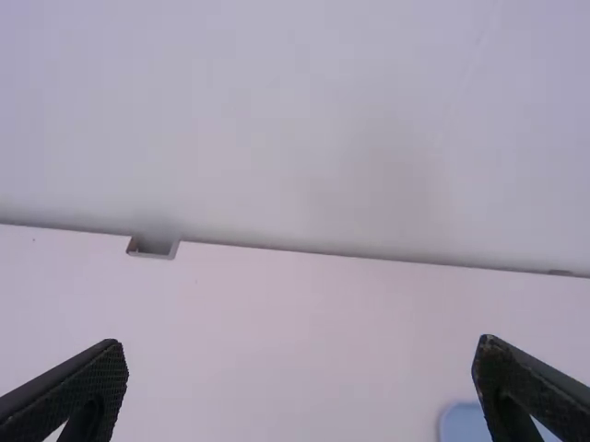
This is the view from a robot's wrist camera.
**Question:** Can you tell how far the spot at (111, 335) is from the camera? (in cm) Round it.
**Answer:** about 41 cm

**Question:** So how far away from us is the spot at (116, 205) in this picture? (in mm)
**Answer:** about 482 mm

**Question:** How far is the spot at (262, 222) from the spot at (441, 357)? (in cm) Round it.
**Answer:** about 28 cm

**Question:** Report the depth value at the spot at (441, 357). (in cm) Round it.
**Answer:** about 42 cm

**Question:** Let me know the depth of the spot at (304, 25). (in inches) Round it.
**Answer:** about 12 in

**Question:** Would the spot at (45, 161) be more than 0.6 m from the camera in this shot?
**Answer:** no

